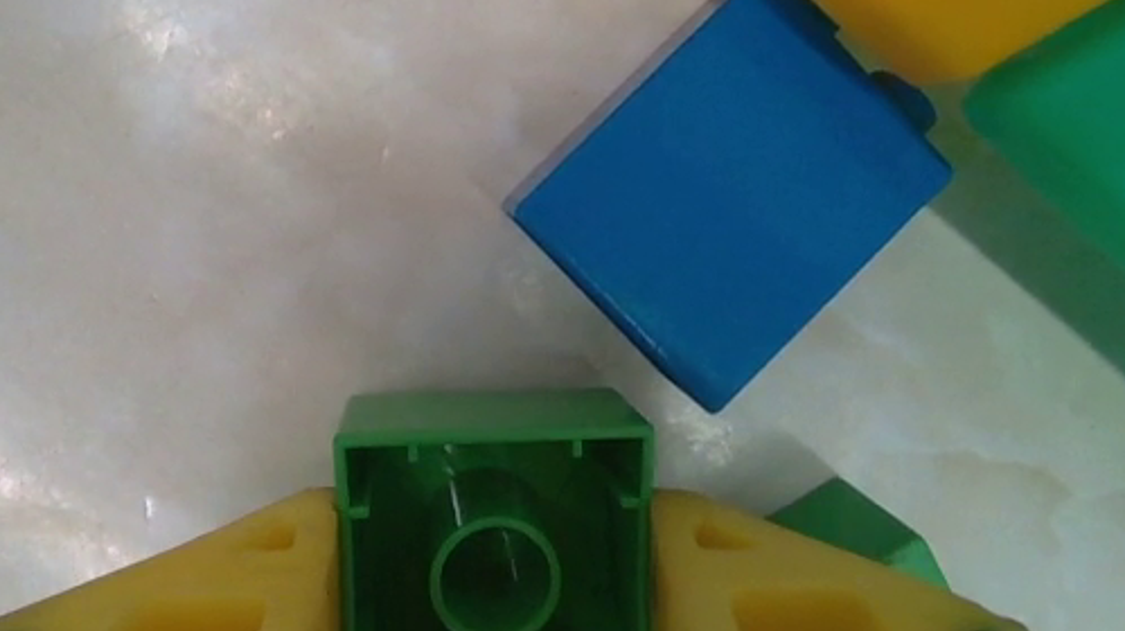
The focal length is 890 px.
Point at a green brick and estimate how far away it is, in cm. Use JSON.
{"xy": [490, 481], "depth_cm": 9.1}
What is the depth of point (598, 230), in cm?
9.4
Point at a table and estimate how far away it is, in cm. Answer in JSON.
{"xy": [95, 109], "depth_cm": 10.4}
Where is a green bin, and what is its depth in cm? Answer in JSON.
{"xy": [1110, 131], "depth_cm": 7.5}
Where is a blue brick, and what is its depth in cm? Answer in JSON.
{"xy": [731, 188], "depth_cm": 9.5}
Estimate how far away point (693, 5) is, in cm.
10.9
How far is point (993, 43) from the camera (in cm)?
7.6
